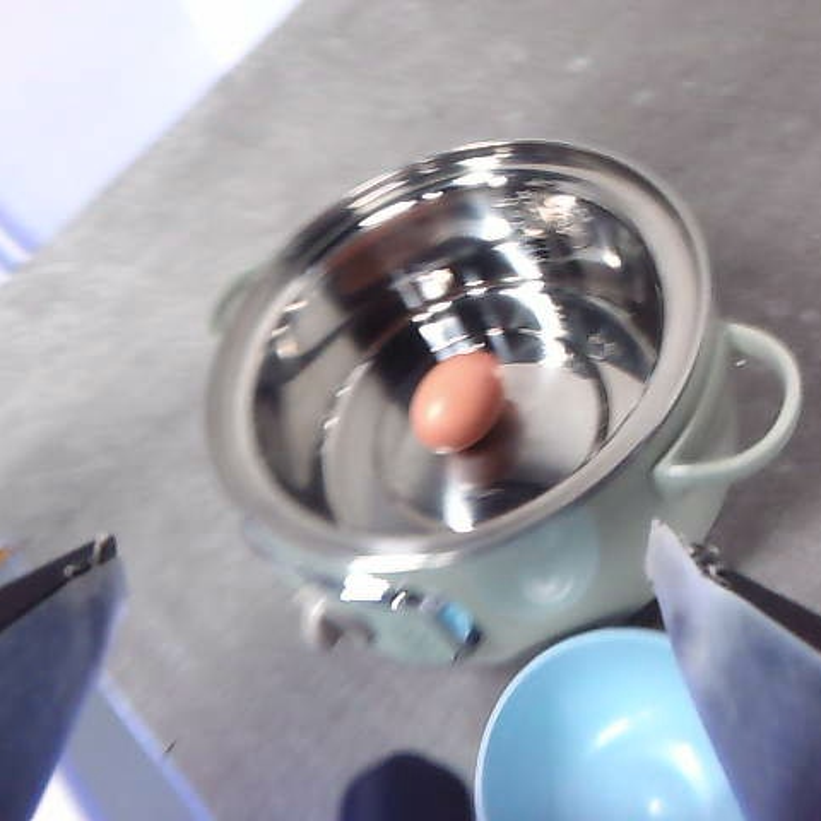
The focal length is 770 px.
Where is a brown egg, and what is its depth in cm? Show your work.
Pixel: (455, 409)
Edge pixels: (410, 410), (503, 395)
Size in pixels = √((503 − 410)² + (410 − 395)²) = 94 px
Actual size ≈ 4.8 cm
Depth = focal length × actual size / size in pixels = 770 × 4.8 / 94 = 39.3 cm
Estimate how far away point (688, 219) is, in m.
0.32
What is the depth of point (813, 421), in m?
0.40
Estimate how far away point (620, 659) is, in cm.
33.0
